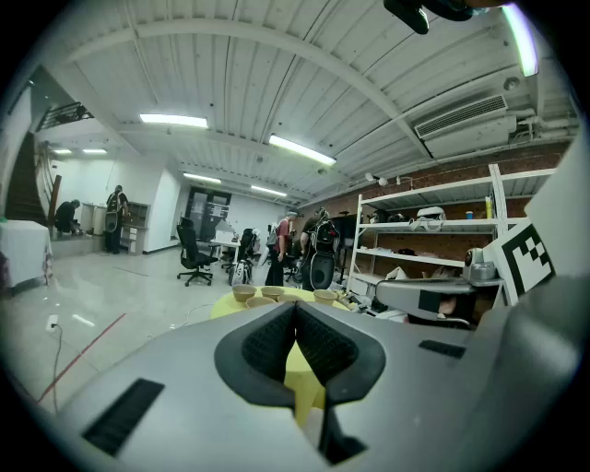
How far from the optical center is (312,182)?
14.691 feet

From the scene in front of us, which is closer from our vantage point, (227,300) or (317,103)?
(227,300)

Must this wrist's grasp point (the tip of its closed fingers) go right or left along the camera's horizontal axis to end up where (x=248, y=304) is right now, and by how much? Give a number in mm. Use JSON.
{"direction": "left", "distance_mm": 202}

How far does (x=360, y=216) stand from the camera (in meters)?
2.471

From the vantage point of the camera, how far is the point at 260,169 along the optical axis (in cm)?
398.3

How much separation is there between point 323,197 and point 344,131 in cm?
290.4

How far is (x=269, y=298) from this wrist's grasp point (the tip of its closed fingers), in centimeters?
56.2

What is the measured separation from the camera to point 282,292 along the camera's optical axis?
2.202 feet

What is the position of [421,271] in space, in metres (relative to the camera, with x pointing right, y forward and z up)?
(2.013, 1.713, -0.609)

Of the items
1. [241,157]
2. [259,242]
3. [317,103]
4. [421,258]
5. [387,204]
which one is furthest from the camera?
[259,242]

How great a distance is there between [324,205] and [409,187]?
2.938 m

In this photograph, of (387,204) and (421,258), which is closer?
(421,258)

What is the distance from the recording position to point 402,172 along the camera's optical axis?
7.603 feet

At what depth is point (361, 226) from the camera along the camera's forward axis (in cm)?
233.2

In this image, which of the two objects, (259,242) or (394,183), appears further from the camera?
(259,242)

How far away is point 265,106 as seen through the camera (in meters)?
1.736

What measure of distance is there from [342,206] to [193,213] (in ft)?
18.343

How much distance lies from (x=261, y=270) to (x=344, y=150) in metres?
3.777

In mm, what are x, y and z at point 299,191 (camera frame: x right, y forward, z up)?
(199, 5504, 1690)

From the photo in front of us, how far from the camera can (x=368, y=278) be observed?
2039mm

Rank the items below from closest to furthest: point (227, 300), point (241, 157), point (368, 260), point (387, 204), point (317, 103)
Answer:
point (227, 300)
point (317, 103)
point (387, 204)
point (368, 260)
point (241, 157)

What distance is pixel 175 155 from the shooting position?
123.62 inches

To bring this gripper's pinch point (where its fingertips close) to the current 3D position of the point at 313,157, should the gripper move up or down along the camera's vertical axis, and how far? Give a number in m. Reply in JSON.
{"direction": "up", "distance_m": 1.468}

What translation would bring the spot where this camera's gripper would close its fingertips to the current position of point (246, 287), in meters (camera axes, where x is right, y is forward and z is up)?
(-0.246, 0.543, -0.218)

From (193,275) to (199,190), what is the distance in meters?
4.225

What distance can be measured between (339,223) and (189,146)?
433.4 centimetres

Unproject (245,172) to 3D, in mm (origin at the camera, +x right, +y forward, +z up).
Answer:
(-1628, 4345, 2026)
